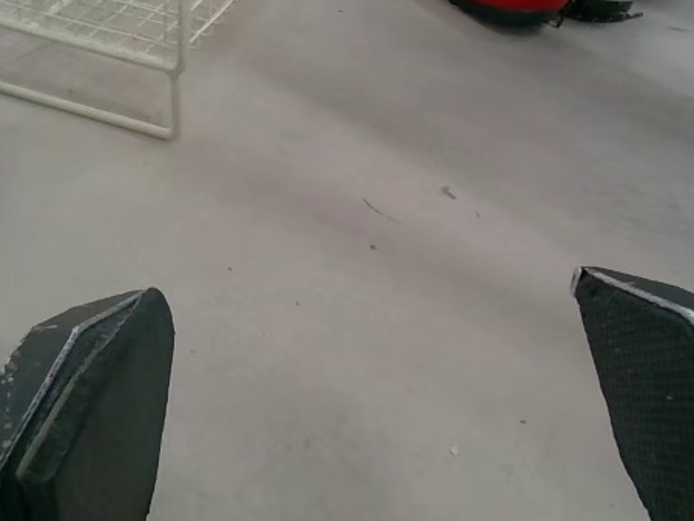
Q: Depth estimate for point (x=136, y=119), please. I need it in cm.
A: Point (x=136, y=119) sits about 26 centimeters away.
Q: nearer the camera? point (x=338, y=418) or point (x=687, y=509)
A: That would be point (x=687, y=509).
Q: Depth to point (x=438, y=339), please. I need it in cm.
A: Approximately 21 centimeters.
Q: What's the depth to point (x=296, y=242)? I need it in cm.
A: It's 22 centimeters away.
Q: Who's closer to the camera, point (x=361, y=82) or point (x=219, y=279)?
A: Should be point (x=219, y=279).
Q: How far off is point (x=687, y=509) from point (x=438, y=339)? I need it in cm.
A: My estimate is 13 centimeters.
